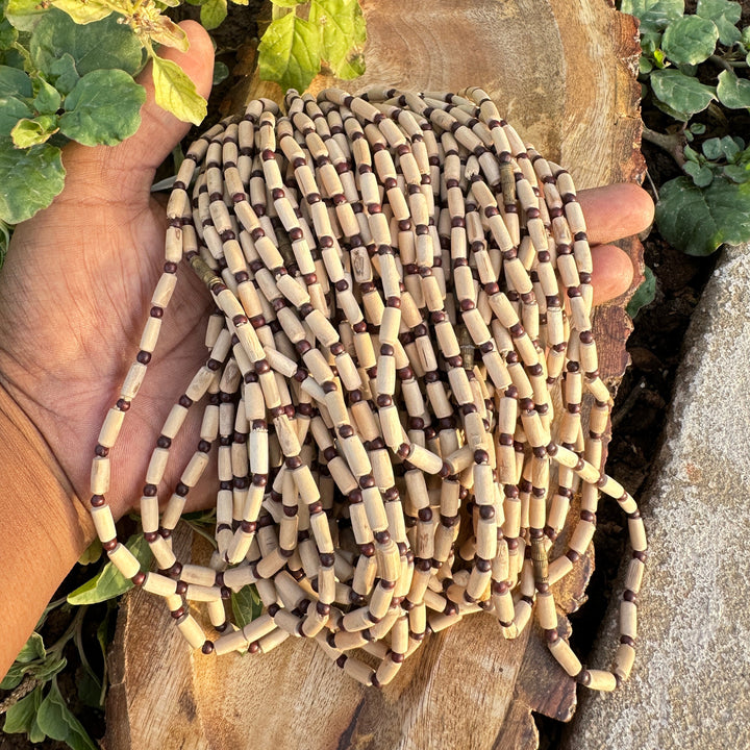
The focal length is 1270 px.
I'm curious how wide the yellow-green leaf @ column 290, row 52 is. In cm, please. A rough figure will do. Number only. 2
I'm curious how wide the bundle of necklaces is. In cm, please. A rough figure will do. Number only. 16
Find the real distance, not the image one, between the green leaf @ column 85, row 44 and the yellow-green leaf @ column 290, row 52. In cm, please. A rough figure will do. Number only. 8
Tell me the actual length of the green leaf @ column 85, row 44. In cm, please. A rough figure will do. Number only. 4
